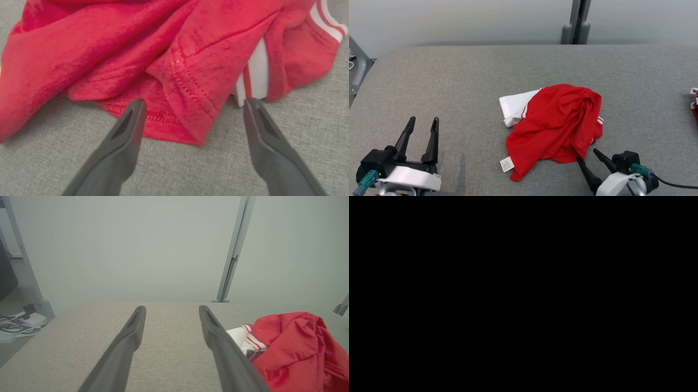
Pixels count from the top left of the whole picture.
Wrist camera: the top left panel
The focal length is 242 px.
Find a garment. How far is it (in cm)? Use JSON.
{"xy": [181, 10], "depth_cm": 14.0}
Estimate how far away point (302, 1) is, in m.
0.127
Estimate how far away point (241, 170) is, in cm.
13.2
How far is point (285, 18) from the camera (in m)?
0.124
